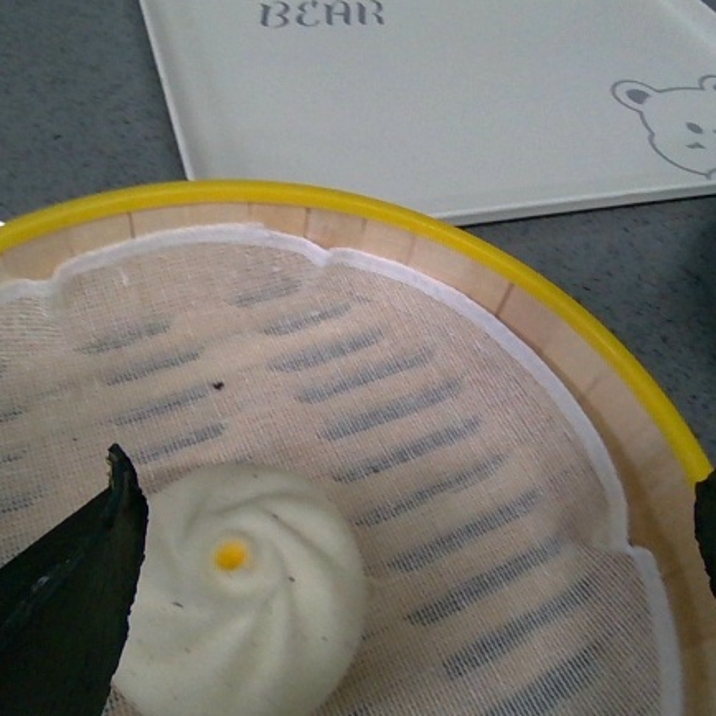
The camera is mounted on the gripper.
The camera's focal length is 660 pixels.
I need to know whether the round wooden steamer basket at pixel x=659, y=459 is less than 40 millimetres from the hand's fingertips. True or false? False
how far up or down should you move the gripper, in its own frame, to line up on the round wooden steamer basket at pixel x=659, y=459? Down by 35 millimetres
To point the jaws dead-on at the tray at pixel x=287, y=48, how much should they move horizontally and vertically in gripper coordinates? Left by 46 millimetres, then up by 39 millimetres
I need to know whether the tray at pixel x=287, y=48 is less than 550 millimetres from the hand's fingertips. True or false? True
